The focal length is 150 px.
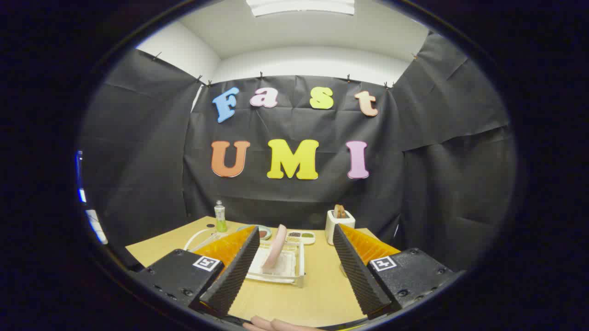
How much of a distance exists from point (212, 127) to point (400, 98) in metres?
1.581

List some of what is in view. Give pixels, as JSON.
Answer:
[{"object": "worktop", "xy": [317, 293]}]

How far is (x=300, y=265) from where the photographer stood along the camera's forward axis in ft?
1.198

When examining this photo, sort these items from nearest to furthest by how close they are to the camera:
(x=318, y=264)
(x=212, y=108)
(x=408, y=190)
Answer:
(x=318, y=264), (x=408, y=190), (x=212, y=108)

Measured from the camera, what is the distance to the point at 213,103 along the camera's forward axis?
100.8 cm

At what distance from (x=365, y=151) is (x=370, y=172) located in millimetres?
172

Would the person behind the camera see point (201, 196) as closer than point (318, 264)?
No

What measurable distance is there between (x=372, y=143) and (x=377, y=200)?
1.600 ft

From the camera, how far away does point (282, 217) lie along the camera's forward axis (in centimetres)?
96.1

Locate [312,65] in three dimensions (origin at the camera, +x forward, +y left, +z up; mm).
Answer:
(1084, -135, 1150)

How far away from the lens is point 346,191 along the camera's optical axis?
977mm

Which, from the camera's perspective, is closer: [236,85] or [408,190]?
[408,190]

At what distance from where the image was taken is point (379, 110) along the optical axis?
3.325 ft

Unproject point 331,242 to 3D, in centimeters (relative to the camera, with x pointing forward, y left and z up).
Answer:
(63.8, -16.0, -41.8)

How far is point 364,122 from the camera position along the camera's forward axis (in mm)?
1022

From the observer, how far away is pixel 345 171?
98.6 cm

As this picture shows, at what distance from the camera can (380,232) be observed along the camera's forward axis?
0.931m

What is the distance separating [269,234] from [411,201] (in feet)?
3.171
